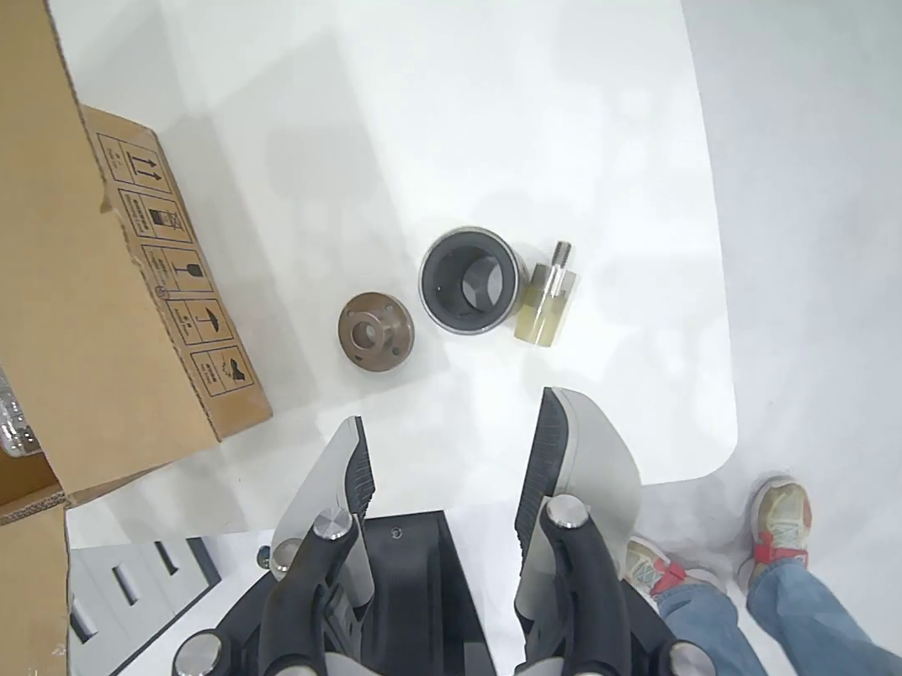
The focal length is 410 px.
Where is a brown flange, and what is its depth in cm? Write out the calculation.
Position in the image: (376, 332)
Edges: (376, 293), (376, 372)
Span in pixels = 372 − 293 = 79 px
Actual span ≈ 5.6 cm
Distance = focal length × actual span / span in pixels = 410 × 5.6 / 79 = 29.1 cm
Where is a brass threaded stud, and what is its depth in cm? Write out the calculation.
Position in the image: (546, 312)
Edges: (531, 343), (564, 241)
Span in pixels = √((564 − 531)² + (343 − 241)²) = 107 px
Actual span ≈ 6.4 cm
Distance = focal length × actual span / span in pixels = 410 × 6.4 / 107 = 24.5 cm
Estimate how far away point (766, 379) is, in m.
0.784
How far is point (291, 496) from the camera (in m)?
0.364
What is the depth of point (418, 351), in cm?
29.5
